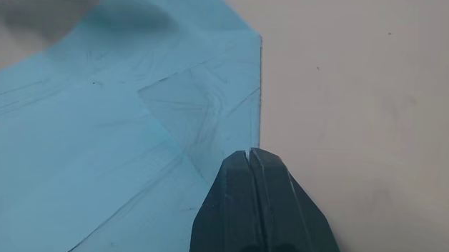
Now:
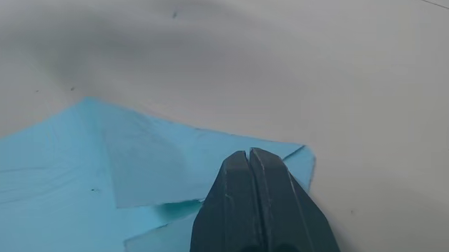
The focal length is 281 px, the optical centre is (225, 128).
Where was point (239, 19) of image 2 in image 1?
out of view
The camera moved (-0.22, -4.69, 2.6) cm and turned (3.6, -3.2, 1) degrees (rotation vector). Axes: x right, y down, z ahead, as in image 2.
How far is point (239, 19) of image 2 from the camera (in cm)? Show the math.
Match in image 1: out of view, so can't triangulate
Depth by eye ≈ 16.2 cm
